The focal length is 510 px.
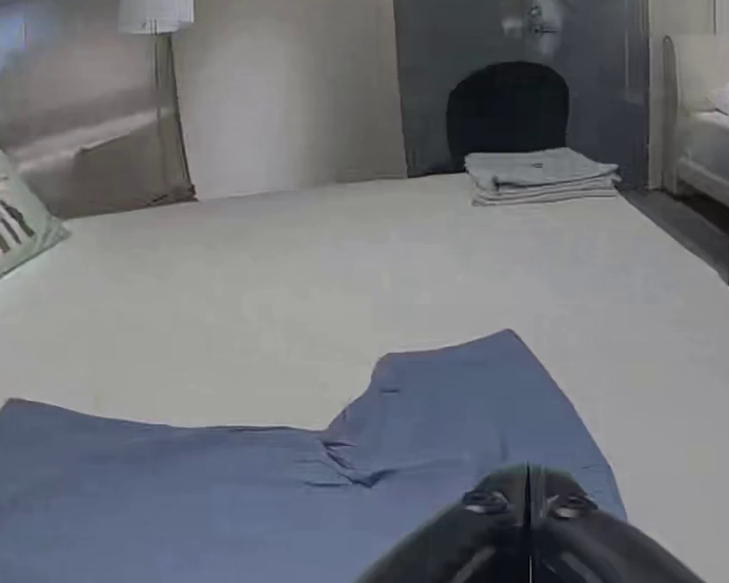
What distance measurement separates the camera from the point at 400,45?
2.546 metres

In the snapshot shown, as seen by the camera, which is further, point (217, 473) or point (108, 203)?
point (108, 203)

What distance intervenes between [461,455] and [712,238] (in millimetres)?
2140

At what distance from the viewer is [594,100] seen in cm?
246.8

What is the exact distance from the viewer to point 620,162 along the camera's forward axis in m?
2.577

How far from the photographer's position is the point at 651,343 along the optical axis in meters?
0.448

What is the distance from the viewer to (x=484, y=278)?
2.155 feet

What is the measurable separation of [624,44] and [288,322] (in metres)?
2.629

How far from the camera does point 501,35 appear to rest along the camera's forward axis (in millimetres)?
2425

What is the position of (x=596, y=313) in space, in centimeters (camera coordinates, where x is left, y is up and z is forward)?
(-25.6, -2.7, 52.4)

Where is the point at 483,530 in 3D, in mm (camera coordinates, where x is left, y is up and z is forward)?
(-19, -43, 83)

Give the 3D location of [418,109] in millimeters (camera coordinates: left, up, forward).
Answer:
(-260, 993, 2667)

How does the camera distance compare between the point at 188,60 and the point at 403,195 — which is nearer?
the point at 403,195

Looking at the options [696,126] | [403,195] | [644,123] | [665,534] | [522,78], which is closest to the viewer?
[665,534]

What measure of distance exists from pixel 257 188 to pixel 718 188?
2529 mm

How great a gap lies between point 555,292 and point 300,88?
2.483 meters

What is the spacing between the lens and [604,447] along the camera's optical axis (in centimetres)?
34.4

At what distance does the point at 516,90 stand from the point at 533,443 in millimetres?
1699

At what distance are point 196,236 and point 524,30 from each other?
2.183m

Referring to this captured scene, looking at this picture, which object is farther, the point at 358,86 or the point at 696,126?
the point at 358,86

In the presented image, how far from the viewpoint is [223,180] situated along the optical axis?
2.994 meters

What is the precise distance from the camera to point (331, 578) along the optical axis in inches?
11.64

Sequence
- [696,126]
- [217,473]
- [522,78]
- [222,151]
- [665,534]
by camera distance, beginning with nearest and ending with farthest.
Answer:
1. [665,534]
2. [217,473]
3. [522,78]
4. [696,126]
5. [222,151]
